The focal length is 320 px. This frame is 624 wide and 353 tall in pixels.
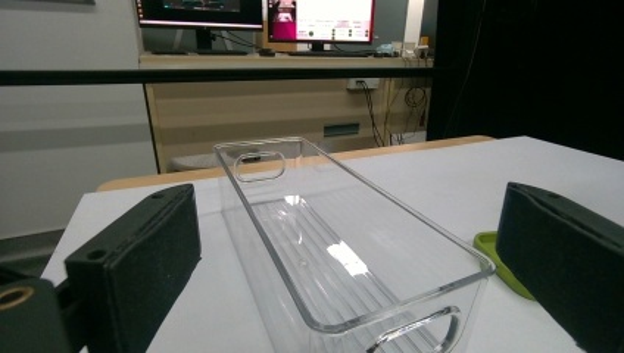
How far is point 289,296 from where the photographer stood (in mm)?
138

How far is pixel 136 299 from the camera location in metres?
0.062

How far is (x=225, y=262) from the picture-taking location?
27.5 cm

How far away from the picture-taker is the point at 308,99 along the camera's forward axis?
5.158ft

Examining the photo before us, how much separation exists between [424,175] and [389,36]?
2.642 meters

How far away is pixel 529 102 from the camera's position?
1.258 metres

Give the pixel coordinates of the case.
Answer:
(489,246)

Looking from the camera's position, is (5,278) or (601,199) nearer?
(601,199)

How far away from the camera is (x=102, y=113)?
1.216 meters

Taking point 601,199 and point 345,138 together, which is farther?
point 345,138

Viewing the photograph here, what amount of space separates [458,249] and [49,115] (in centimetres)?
144.9

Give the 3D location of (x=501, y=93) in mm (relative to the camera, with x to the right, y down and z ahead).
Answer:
(816, -359, 1376)

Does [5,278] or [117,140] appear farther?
[117,140]

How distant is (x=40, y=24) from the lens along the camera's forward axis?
1054 millimetres

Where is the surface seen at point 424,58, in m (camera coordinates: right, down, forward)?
(0.618, -0.654, 1.761)

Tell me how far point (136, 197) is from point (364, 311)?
0.303 metres

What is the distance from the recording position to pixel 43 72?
877mm

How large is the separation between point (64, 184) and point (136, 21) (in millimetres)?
716
